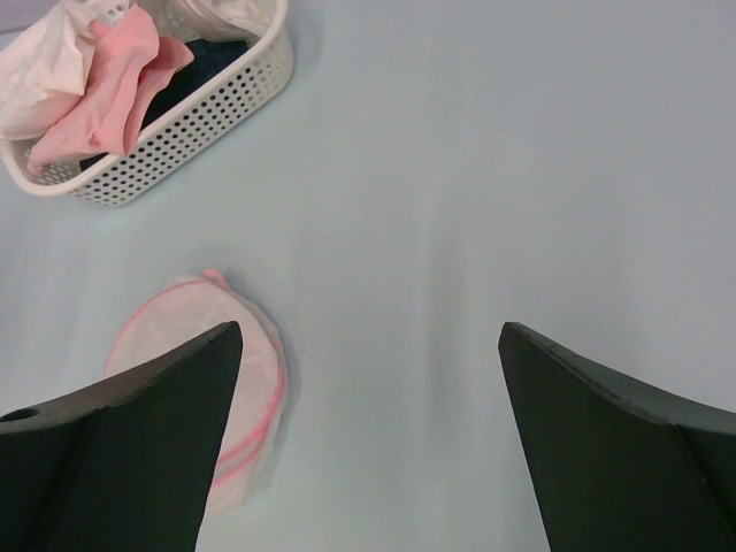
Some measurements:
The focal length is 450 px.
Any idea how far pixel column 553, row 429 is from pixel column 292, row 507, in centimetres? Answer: 33.8 cm
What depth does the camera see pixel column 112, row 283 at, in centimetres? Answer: 49.8 cm
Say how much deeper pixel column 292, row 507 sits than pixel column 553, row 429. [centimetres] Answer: 27.6 cm
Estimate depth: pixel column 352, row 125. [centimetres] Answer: 48.4 cm
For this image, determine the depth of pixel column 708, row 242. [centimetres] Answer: 36.8 cm
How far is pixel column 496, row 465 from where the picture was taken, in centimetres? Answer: 35.8 cm
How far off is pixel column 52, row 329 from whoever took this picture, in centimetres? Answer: 49.9 cm
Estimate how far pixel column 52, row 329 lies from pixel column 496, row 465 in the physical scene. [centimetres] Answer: 48.8 cm
